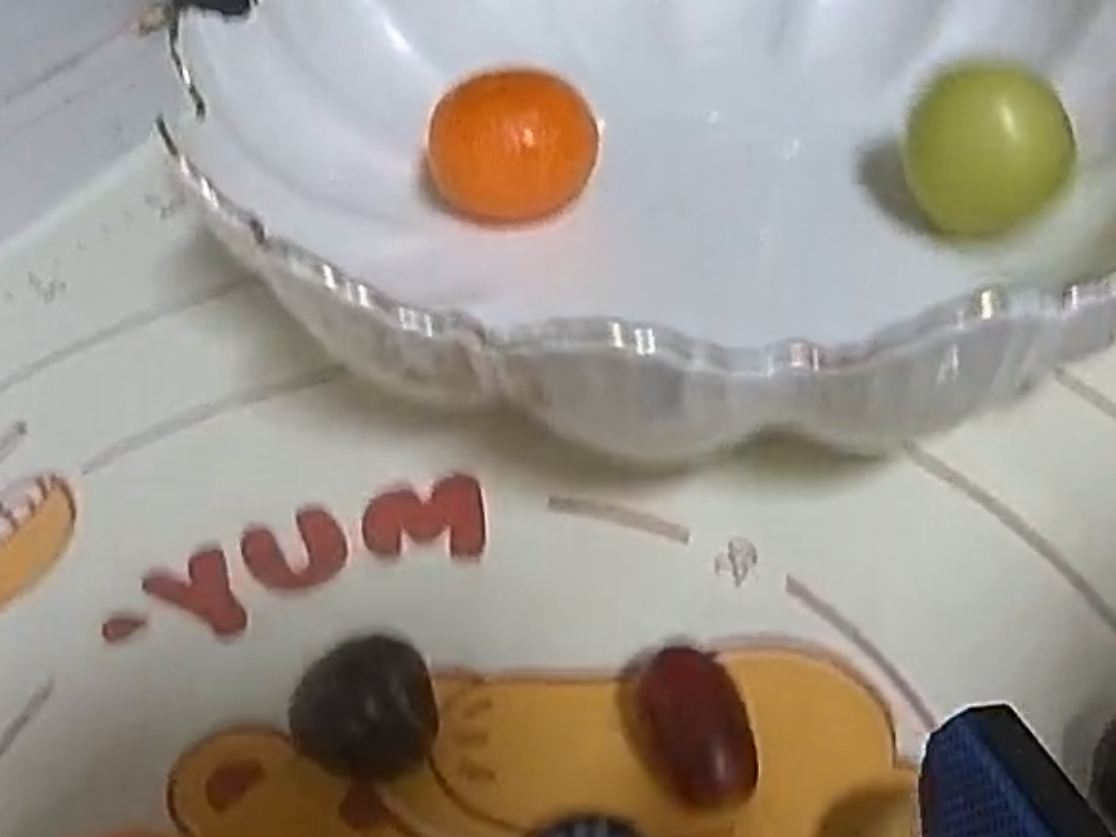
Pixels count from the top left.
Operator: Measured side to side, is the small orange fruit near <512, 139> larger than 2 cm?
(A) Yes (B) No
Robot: (A) Yes
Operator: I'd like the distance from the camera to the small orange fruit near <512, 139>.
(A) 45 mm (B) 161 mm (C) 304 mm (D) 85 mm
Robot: (C) 304 mm
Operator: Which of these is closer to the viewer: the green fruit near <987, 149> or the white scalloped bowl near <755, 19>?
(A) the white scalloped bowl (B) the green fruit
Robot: (B) the green fruit
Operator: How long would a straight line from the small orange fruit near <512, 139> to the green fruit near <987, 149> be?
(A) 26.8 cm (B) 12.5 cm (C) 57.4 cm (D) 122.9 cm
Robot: (B) 12.5 cm
